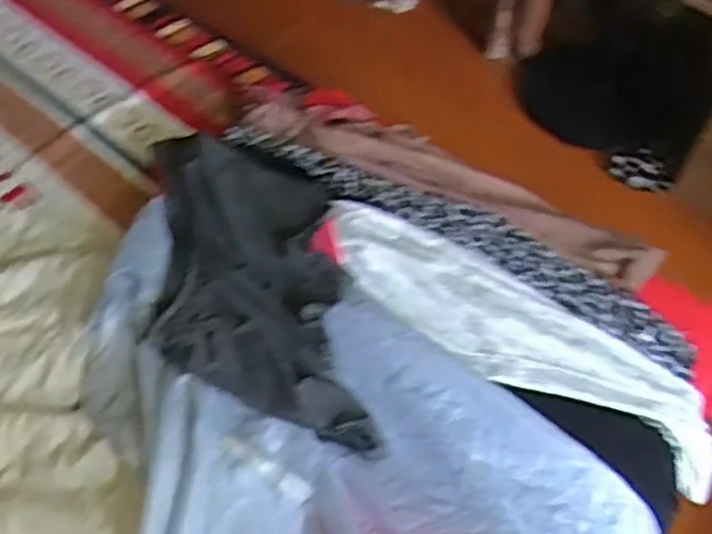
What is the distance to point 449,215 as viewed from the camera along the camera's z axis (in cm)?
104.7

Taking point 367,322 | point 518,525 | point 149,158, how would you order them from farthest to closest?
point 149,158, point 367,322, point 518,525

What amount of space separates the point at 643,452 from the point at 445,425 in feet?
0.829

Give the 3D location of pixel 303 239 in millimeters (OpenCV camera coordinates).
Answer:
(-65, -34, 945)

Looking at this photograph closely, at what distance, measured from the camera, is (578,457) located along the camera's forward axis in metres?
0.859

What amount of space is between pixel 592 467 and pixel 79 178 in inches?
32.88

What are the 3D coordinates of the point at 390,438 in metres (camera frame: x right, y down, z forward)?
(0.039, 0.195, 0.866)

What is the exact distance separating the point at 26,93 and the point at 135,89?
0.646 feet

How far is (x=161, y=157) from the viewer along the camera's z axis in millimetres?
1127

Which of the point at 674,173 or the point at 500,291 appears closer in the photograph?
the point at 500,291

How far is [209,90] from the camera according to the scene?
4.229ft

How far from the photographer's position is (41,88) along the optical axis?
1.321 metres

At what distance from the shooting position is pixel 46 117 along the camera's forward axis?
49.77 inches

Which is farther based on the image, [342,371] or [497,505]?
[342,371]

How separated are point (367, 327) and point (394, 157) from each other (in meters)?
0.359

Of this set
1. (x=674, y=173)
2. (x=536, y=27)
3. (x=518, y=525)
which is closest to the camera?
(x=518, y=525)

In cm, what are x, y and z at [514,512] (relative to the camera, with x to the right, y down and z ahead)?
(16.8, 26.0, 80.7)

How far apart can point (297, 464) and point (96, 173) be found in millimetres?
584

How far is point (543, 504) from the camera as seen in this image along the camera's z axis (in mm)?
833

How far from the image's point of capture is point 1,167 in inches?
47.16

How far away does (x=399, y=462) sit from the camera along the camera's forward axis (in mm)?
858

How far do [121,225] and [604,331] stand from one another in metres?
0.681

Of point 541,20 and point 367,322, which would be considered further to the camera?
point 541,20
